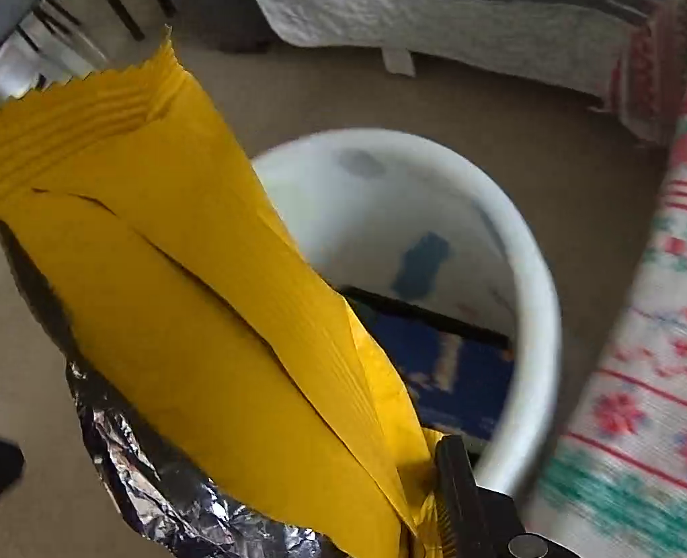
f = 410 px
### In this picture, how far from the camera is the surface at (x=39, y=356)?
a. 35.8 cm b. 71.4 cm
b

### What's the depth to the surface at (x=441, y=128)?
a. 16.9 cm b. 103.6 cm c. 30.9 cm d. 56.6 cm
d

### In this picture, how far from the camera is the surface at (x=145, y=434)?
a. 5.6 cm b. 3.0 cm
a

### Give the depth of the surface at (x=657, y=364) relative to the camera.
a. 22.3 cm b. 10.9 cm
b

